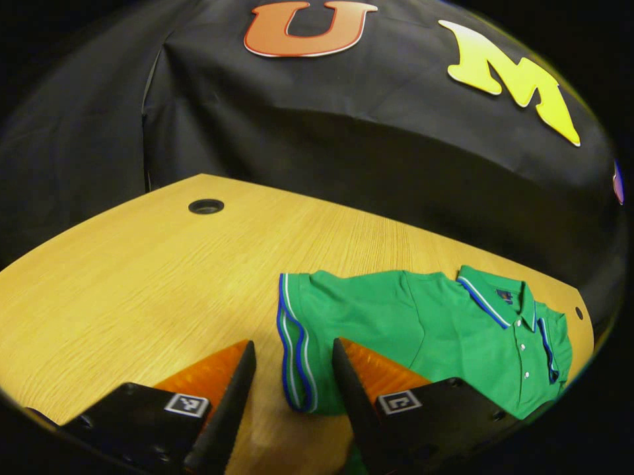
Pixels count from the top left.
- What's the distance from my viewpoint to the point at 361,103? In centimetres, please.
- 28.9 cm.
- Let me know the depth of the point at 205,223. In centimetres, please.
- 24.7 cm.
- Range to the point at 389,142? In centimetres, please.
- 31.6 cm.
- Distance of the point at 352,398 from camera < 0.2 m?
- Yes.
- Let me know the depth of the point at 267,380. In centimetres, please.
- 10.5 cm.
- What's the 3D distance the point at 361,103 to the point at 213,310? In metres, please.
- 0.391 m.
